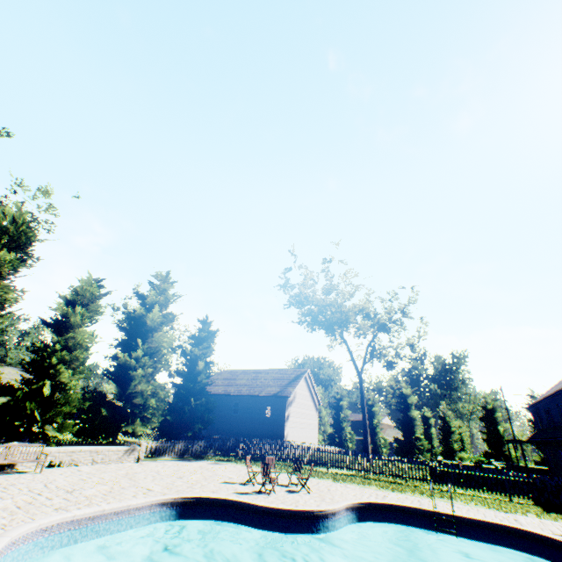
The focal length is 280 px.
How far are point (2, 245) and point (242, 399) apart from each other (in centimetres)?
3091

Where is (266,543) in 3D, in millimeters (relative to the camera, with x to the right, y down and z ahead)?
(-492, 8928, 9539)

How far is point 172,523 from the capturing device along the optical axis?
984 centimetres

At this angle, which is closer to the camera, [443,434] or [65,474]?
[65,474]

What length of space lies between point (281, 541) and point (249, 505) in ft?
4.90

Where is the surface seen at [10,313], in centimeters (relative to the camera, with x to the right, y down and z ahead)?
(-1366, 162, 1416)

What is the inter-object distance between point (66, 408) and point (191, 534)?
9.86 metres

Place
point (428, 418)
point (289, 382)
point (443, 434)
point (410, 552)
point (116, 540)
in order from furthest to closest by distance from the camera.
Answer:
point (428, 418), point (443, 434), point (289, 382), point (410, 552), point (116, 540)

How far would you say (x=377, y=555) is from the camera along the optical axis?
11.2 metres

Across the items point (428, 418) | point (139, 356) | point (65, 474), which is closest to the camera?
point (65, 474)

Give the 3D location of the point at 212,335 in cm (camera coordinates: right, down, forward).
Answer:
(-700, 556, 2891)

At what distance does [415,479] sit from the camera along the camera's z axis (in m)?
17.8

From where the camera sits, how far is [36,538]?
6.79 m

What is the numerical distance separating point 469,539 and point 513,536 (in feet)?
4.77

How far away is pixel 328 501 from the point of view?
449 inches

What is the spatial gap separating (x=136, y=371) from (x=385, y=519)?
17633 millimetres

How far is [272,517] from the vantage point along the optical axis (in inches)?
387

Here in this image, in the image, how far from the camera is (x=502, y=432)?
3828 centimetres

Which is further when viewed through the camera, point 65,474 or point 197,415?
point 197,415

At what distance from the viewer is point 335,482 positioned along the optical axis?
15773 millimetres

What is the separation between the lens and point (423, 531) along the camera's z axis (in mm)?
11312

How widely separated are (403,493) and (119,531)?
43.6ft
